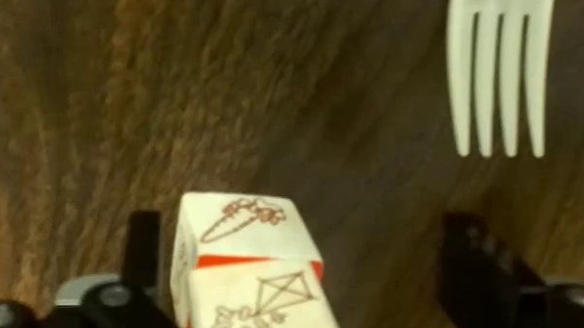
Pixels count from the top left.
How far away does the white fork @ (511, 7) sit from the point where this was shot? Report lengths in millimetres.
Roughly 179 millimetres.
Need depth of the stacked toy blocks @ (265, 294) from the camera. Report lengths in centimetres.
Roughly 15.2 centimetres.
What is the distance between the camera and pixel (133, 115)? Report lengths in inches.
Roughly 6.7 inches.
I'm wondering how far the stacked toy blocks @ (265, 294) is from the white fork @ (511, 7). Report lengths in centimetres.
Roughly 9.0 centimetres.
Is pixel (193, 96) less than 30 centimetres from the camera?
Yes.
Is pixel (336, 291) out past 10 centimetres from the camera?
Yes.
